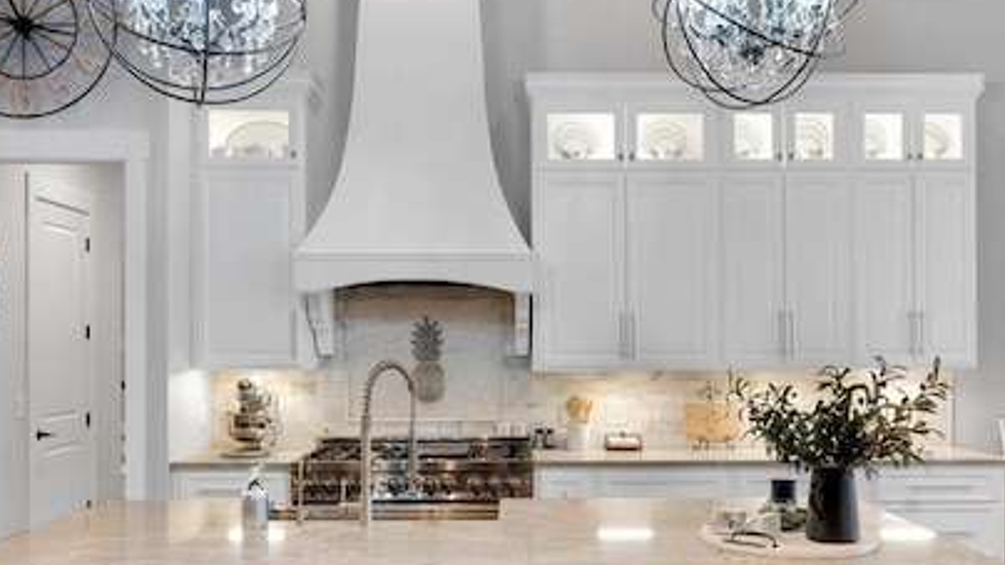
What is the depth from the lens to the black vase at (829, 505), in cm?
263.5
